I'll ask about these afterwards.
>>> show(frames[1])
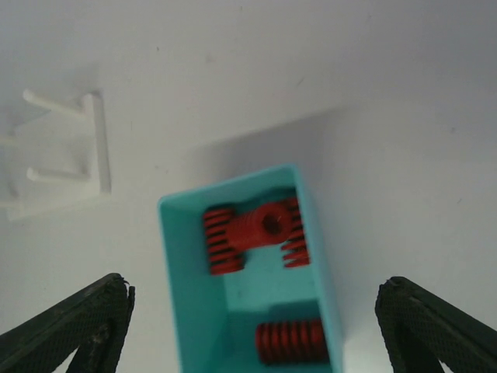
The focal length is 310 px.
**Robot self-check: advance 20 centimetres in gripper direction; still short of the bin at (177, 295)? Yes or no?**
no

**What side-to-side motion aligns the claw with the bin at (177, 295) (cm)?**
5 centimetres to the left

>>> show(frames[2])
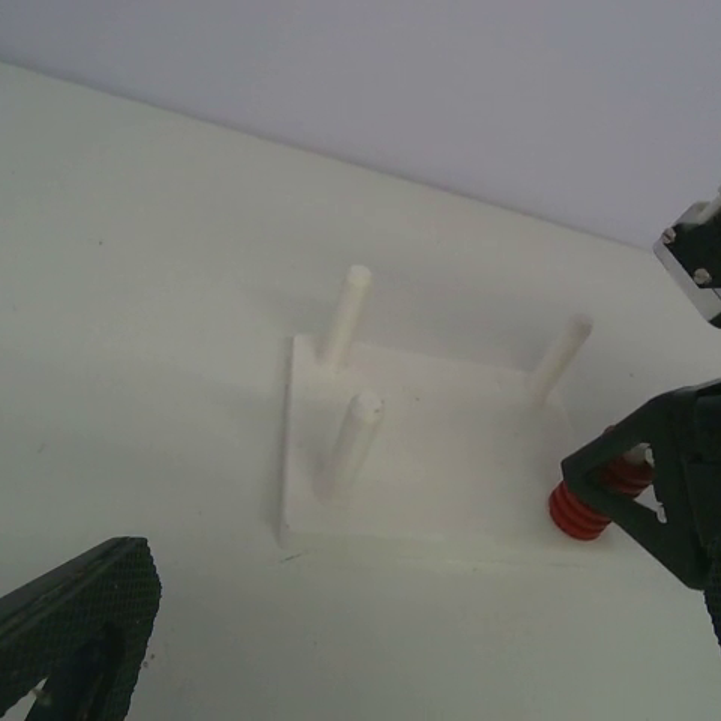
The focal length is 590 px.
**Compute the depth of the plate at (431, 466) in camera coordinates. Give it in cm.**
28 centimetres

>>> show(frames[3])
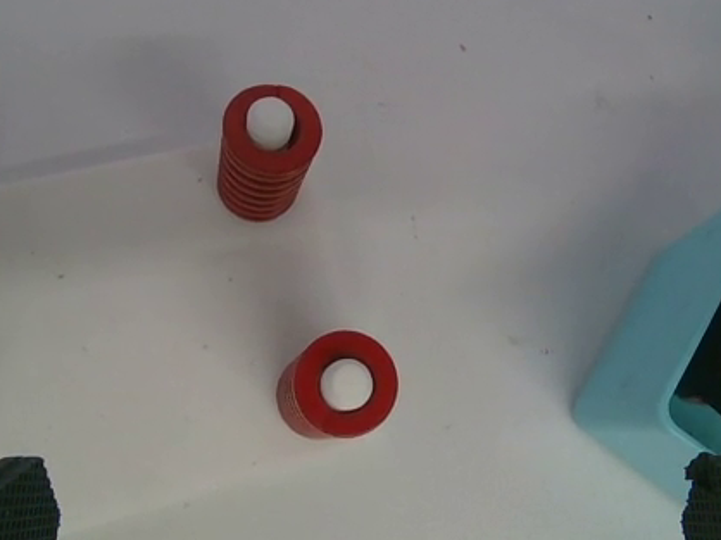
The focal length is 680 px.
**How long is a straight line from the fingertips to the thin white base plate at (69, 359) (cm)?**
16 centimetres

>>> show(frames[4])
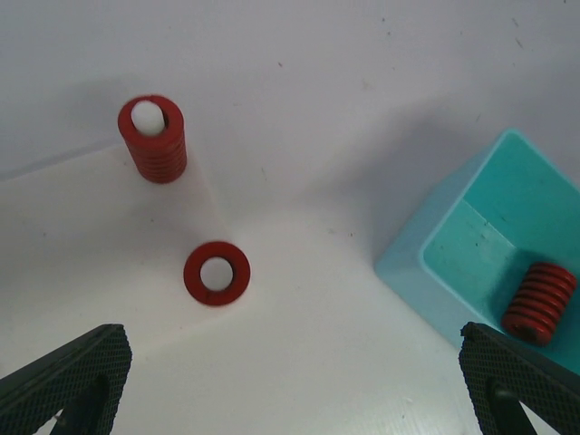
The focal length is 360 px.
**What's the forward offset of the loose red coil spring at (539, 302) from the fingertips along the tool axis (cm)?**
12 centimetres

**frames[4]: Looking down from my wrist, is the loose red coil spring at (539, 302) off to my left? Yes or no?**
no

